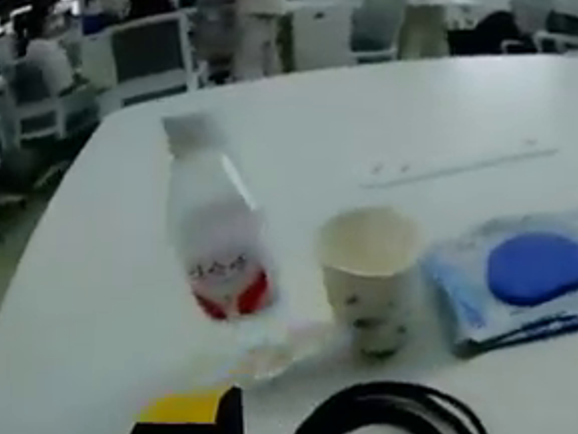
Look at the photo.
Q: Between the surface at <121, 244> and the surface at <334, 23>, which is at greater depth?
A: surface at <334, 23>
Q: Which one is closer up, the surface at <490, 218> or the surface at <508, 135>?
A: surface at <490, 218>
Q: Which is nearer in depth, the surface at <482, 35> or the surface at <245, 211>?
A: surface at <245, 211>
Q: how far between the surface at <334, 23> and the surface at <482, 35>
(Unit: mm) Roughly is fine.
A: 1054
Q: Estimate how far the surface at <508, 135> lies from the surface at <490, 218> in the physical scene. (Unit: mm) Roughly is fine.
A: 238
